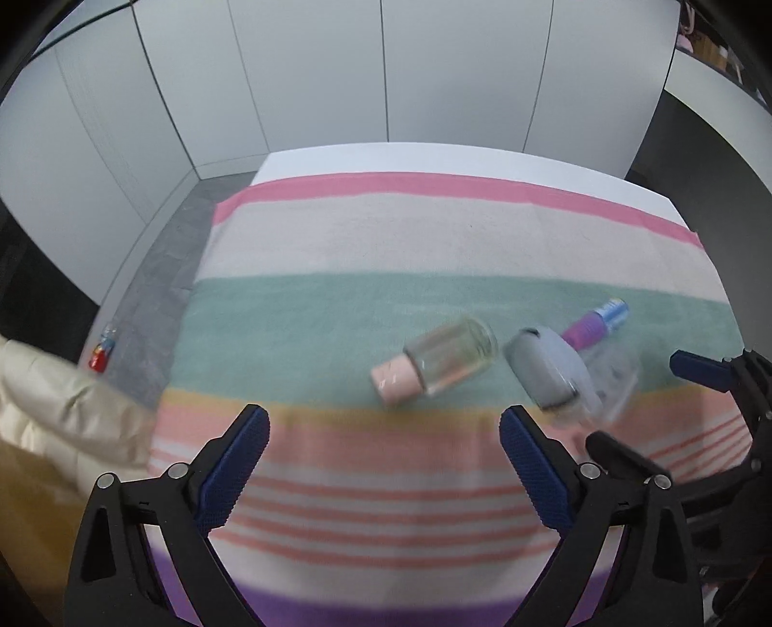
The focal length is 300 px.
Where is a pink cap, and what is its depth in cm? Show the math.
Pixel: (395, 379)
Edges: (376, 390), (416, 371)
Apparent size = sqrt((416 - 376)^2 + (390 - 371)^2) = 44 px
True size: about 1.9 cm
Distance from the camera = focal length * true size / apparent size = 300 * 1.9 / 44 = 13.0 cm
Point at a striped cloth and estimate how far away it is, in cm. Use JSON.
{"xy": [371, 514], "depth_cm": 12.0}
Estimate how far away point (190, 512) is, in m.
0.049
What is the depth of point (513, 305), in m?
0.169
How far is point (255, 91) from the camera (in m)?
0.704
